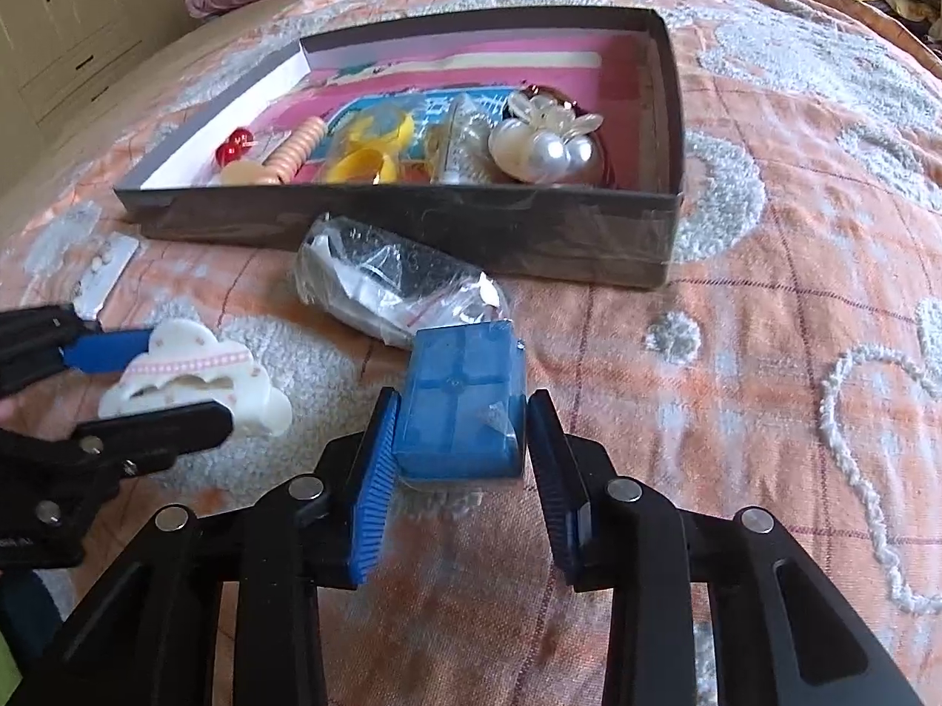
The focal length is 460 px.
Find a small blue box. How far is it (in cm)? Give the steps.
Position in the image: (461, 404)
Edge pixels: (401, 401), (525, 401)
Size in the image = 525 - 401 = 124 px
Actual size ≈ 3.1 cm
Distance = focal length * actual size / size in the image = 460 * 3.1 / 124 = 11.5 cm
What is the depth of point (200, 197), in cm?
18.5
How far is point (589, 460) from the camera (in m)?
0.088
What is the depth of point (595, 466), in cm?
8.6
